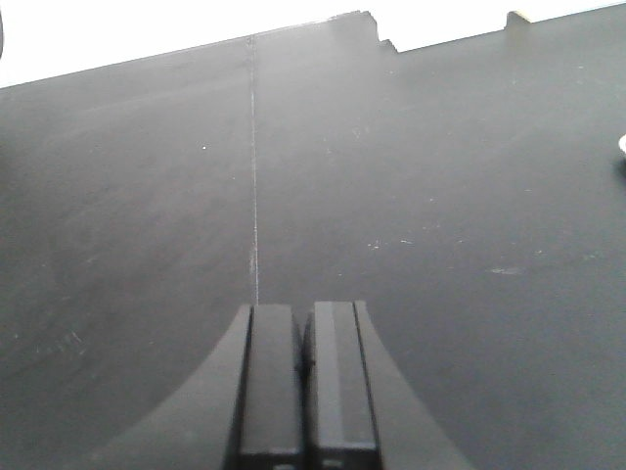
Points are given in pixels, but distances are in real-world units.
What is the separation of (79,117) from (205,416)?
2.030 ft

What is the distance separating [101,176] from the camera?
474mm

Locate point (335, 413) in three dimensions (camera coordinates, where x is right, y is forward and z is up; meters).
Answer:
(0.005, 0.078, -0.032)

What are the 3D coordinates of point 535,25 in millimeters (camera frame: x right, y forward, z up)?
(270, 564, 217)

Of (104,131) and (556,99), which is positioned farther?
(104,131)

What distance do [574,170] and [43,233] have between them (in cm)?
42.2

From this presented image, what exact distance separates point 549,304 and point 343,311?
0.202 metres

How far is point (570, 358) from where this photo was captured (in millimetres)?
236

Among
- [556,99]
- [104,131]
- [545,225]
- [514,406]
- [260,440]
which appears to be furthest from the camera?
[104,131]

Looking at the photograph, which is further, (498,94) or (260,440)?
(498,94)

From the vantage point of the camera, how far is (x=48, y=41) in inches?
28.88

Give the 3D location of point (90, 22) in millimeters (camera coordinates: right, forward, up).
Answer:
(-316, 723, 284)

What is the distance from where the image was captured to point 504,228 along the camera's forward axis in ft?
1.030

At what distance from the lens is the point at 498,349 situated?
24.7 cm

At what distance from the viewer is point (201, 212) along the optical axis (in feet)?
1.293

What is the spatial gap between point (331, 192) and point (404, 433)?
0.315 m

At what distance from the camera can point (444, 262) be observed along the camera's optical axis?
11.82 inches

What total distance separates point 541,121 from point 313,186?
197 mm

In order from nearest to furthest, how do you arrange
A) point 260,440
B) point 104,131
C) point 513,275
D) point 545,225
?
point 260,440, point 513,275, point 545,225, point 104,131

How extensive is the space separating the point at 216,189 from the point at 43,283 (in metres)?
0.149

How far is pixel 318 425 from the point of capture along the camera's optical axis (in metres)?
0.076

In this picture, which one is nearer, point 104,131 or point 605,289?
point 605,289

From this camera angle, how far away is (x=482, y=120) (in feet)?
1.386
